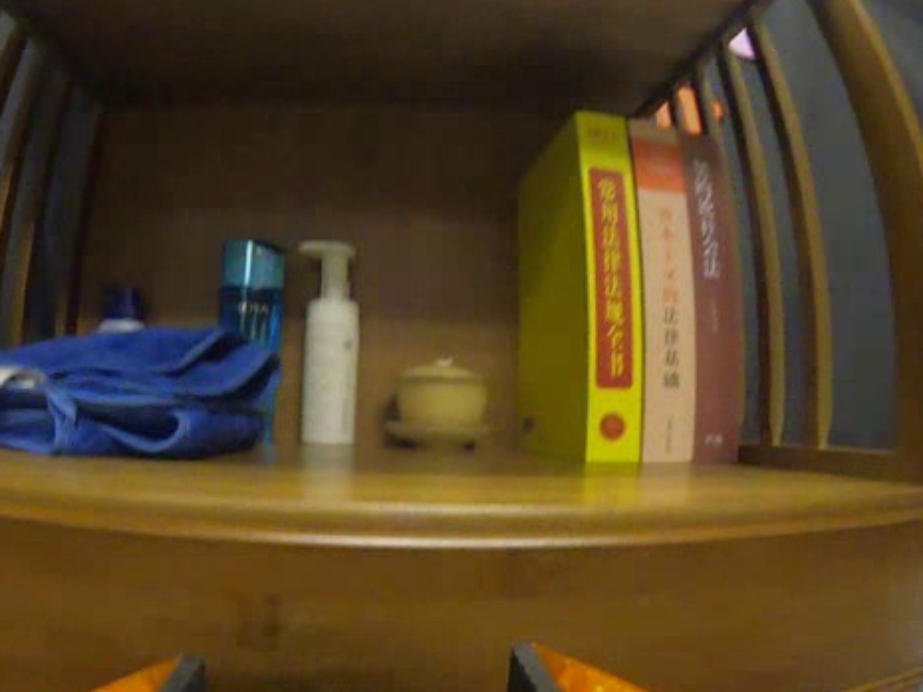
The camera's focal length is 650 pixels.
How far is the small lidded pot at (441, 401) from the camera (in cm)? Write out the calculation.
True size ≈ 7.9 cm
Edge pixels: (390, 403), (489, 403)
Size in pixels = 489 - 390 = 99 px
Depth = focal length * true size / size in pixels = 650 * 7.9 / 99 = 51.9 cm
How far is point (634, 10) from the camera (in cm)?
38.5
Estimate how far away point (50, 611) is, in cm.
20.1
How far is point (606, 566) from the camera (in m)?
0.202
